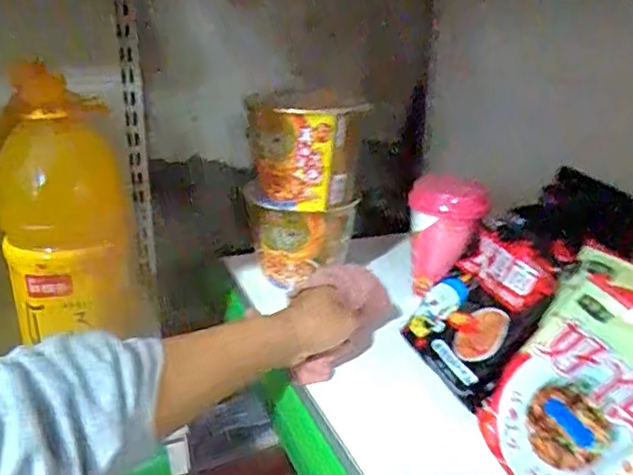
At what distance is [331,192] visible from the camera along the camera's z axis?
594 millimetres

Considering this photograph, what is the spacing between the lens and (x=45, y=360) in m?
0.32

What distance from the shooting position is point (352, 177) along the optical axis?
0.59 metres

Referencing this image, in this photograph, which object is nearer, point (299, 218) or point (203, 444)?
point (203, 444)

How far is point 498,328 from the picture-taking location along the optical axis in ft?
1.55

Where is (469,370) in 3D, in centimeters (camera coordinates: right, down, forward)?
(12.6, 11.0, 46.9)

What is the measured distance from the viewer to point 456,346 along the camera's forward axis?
492mm

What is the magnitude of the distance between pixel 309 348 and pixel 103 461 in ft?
0.66

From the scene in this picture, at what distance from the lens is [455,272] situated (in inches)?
21.88

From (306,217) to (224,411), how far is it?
221 mm

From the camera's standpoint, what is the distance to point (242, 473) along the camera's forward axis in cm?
52.2

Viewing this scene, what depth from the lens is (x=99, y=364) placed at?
32.8 cm

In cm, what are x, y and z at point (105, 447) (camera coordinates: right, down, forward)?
(-11.9, 11.9, 32.3)

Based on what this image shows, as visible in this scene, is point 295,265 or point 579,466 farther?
point 295,265

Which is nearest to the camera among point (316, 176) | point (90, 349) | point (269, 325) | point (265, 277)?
point (90, 349)

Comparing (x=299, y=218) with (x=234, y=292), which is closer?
(x=299, y=218)

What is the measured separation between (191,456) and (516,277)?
12.61 inches

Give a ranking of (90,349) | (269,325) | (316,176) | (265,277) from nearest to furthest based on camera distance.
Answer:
(90,349) → (269,325) → (316,176) → (265,277)

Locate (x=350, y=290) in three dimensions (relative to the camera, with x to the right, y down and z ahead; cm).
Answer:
(3.2, 4.9, 53.0)

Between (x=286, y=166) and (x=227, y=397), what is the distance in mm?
231

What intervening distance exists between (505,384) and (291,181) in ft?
0.93

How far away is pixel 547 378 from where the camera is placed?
407 mm

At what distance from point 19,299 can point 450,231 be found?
1.292ft
